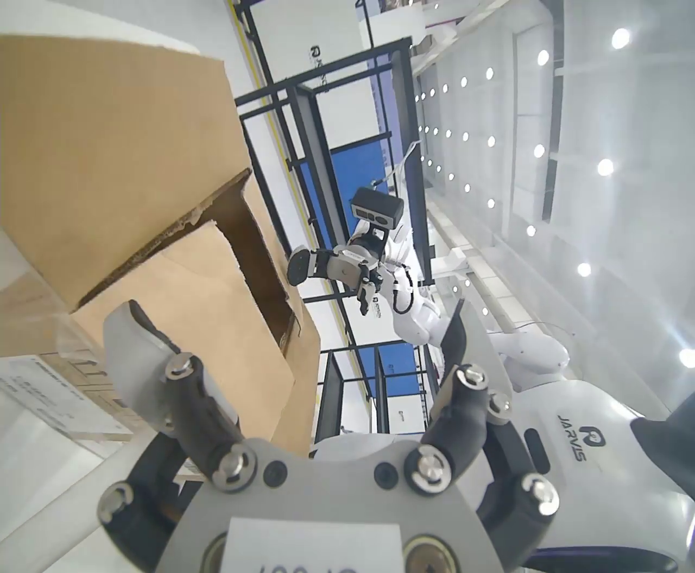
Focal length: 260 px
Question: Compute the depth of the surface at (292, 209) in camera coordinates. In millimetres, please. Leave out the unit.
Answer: 3019

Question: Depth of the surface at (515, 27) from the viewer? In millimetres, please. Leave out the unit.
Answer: 3416

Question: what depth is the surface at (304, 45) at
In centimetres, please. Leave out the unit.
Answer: 227.8

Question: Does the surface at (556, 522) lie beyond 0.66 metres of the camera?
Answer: No.

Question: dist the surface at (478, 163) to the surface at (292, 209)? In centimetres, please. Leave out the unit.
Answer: 422.0

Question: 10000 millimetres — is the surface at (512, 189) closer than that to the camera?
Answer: Yes.

